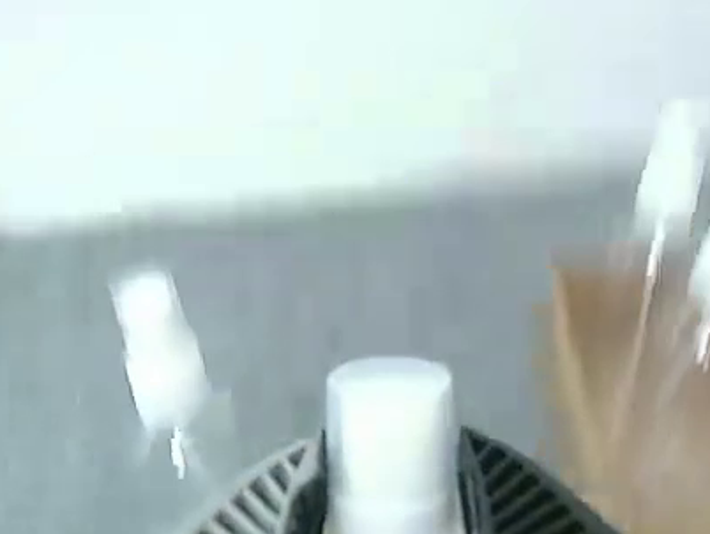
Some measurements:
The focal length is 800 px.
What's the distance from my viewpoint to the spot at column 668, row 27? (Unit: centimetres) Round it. 47
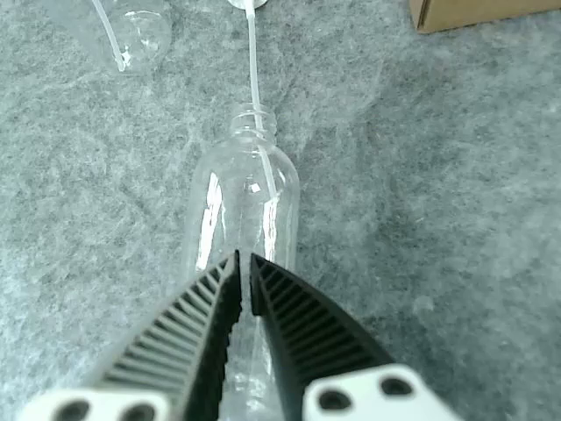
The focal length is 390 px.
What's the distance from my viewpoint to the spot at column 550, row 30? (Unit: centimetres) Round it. 20
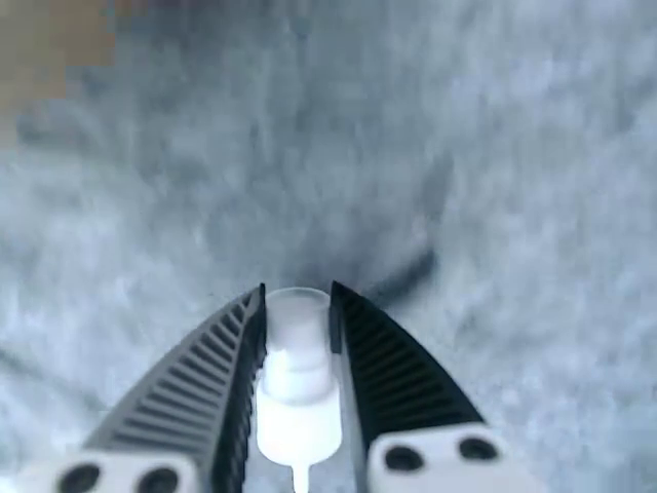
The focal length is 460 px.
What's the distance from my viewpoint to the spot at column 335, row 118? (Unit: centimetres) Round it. 12
